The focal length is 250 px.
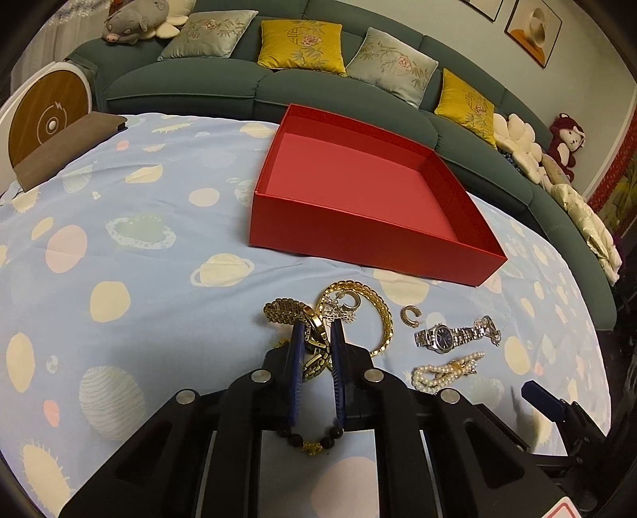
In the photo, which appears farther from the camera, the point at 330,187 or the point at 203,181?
the point at 330,187

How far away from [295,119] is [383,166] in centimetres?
14.7

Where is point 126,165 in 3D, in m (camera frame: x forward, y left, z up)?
(0.201, 0.222, 0.118)

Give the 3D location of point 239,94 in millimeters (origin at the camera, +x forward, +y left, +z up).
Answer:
(666, 280, 601)

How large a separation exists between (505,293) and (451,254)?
0.141 metres

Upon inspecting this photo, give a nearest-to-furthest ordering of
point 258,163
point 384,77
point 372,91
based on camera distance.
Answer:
point 258,163, point 372,91, point 384,77

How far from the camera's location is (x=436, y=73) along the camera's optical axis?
0.954 metres

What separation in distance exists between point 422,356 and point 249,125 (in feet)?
1.185

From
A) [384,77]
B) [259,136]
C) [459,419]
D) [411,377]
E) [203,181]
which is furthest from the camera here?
[384,77]

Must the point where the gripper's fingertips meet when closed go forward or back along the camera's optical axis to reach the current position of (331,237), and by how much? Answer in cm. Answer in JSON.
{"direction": "forward", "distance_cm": 4.7}

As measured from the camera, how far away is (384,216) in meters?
0.258

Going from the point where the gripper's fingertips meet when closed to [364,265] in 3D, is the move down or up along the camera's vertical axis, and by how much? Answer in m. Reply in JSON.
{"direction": "up", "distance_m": 0.037}

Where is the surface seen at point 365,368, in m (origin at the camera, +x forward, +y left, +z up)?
(0.081, -0.016, -0.035)

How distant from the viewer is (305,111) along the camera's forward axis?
296 mm

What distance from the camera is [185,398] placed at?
0.058m

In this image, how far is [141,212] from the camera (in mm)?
174

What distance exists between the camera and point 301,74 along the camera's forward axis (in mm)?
756

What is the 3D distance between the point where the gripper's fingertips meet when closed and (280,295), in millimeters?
48

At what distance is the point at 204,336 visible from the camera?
0.134m

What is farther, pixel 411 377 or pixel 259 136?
pixel 259 136

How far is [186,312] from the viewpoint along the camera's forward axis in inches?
5.47

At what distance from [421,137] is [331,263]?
2.803 feet

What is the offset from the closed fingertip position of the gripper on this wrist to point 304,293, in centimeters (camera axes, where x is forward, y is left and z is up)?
(4.3, 1.1, 1.7)

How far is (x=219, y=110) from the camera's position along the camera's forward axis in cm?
70.3

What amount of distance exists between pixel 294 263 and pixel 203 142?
215 mm

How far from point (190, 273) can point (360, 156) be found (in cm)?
29.1

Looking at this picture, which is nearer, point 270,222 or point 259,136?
point 270,222
